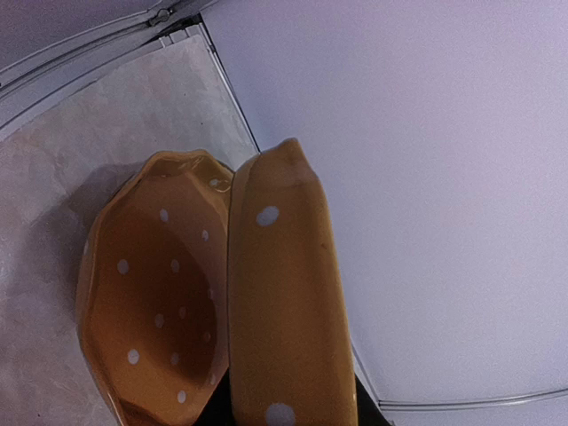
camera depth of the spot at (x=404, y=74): 11.0in.
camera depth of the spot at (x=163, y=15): 10.1in.
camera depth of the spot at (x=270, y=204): 3.3in.
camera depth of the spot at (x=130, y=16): 8.8in.
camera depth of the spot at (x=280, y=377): 2.5in.
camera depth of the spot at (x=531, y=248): 14.1in.
